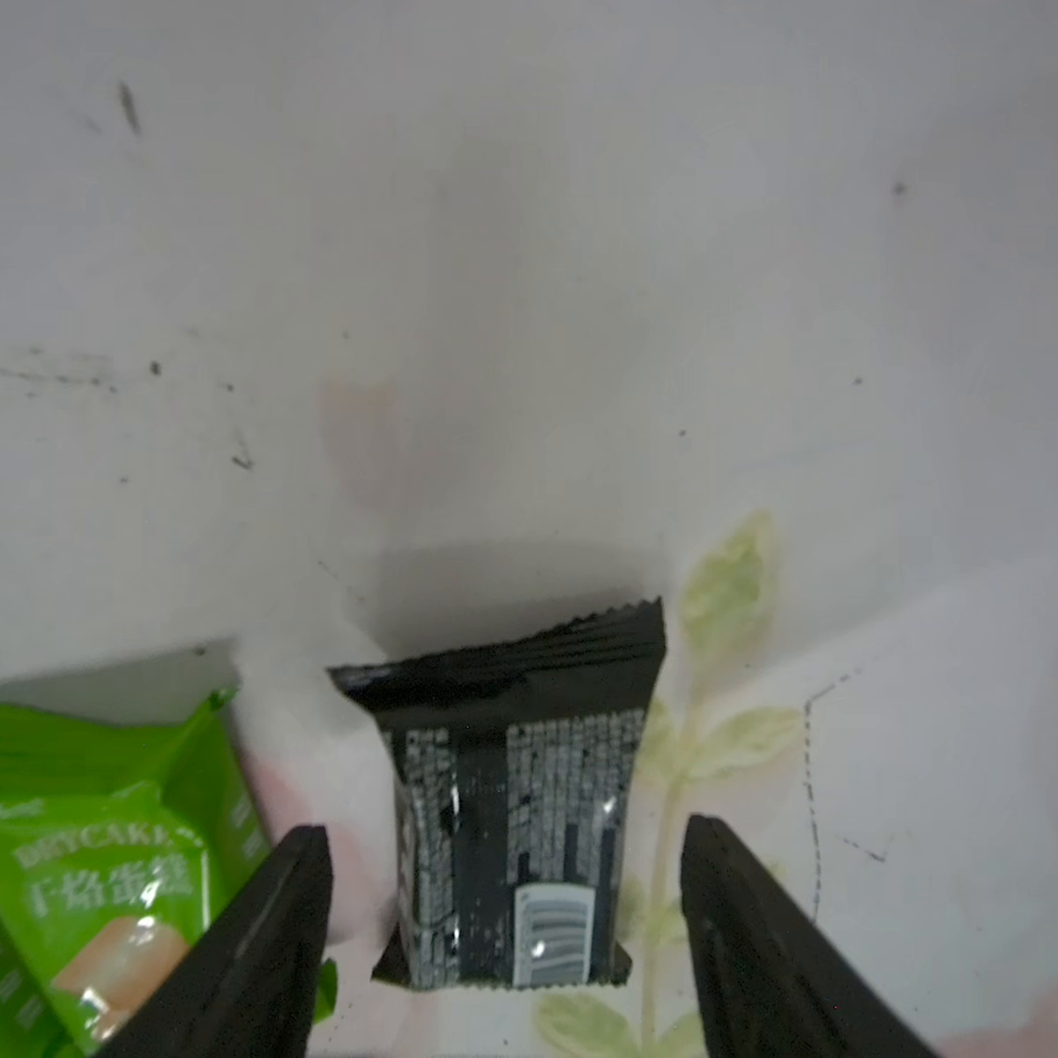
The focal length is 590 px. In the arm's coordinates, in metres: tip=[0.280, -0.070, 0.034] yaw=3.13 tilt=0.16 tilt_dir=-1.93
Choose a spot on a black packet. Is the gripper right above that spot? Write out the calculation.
Black packet: pixel (515, 778)
Where the gripper would land: (501, 824)
Gap right in the image: about 0.002 m
Gap up in the image: about 0.009 m
Image right, in the arm's axes = (cos(yaw), sin(yaw)) = (cos(3.13), sin(3.13)) = (-1.000, 0.012)
Image up, in the arm's axes = (-sin(yaw), cos(yaw)) = (-0.012, -1.000)
Move = gap right * image right + gap up * image up = 0.002 * (-1.000, 0.012) + 0.009 * (-0.012, -1.000) = (-0.002, -0.009) m
Goal = tip + move = (0.280, -0.070) + (-0.002, -0.009) = (0.278, -0.079) m
Distance to move = sqrt((-0.002)^2 + (-0.009)^2) = 0.009 m
Lined up (within 0.02 m)? 0.009 < 0.02, so yes
